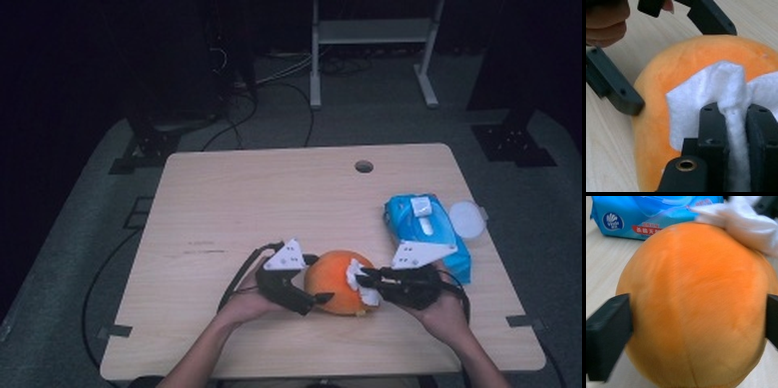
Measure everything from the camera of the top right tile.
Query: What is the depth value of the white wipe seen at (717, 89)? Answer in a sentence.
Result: In this image, the depth of the white wipe seen at (717, 89) is roughly 0.10 metres.
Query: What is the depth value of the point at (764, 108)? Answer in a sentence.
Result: In this image, the depth of the point at (764, 108) is roughly 0.09 metres.
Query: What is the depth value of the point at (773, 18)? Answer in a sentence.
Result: In this image, the depth of the point at (773, 18) is roughly 0.35 metres.
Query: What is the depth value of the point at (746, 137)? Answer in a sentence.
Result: In this image, the depth of the point at (746, 137) is roughly 0.09 metres.
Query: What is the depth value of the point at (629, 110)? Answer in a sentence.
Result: In this image, the depth of the point at (629, 110) is roughly 0.14 metres.
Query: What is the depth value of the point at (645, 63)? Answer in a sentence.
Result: In this image, the depth of the point at (645, 63) is roughly 0.30 metres.
